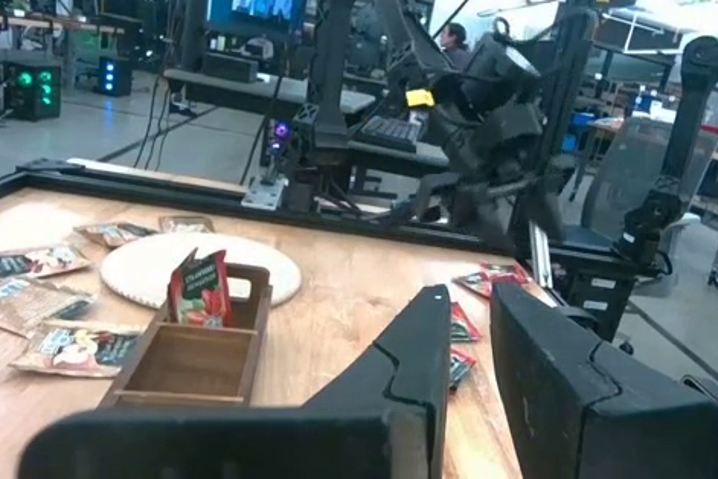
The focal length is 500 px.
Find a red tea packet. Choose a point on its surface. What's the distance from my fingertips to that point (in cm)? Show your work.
Where the fingertips would meet: pixel (466, 296), depth ≈ 11.0 cm
Red tea packet: pixel (197, 295), depth ≈ 37.8 cm
Forward = object depth - fingertip depth = 37.8 - 11.0 = 26.8 cm
Right of the fingertips ≈ -18.2 cm
Down from the fingertips ≈ 4.6 cm
Distance = √(forward² + right² + down²) = √(26.8² + (-18.2)² + 4.6²) = 32.7 cm
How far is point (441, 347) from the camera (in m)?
0.075
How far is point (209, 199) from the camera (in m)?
0.725
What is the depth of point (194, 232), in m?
0.633
